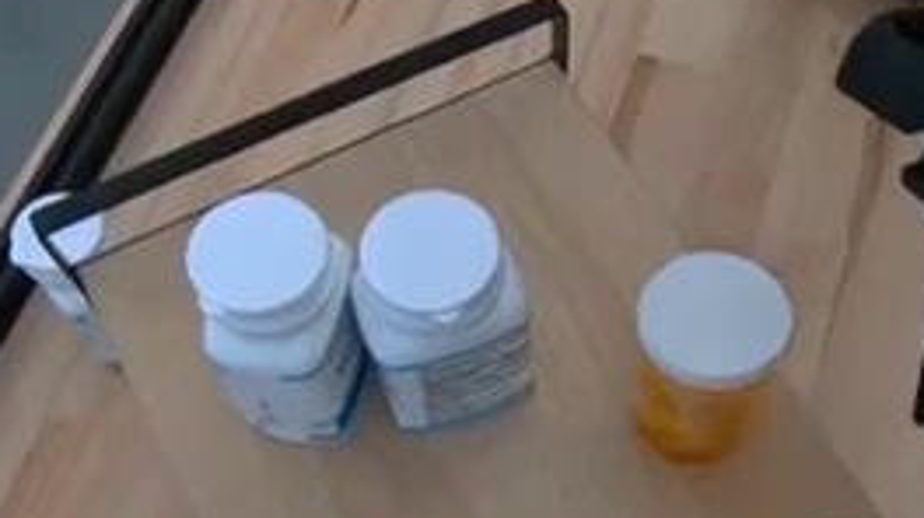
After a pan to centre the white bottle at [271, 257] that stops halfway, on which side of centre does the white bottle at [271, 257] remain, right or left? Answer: left
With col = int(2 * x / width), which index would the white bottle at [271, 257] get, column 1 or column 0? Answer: column 0
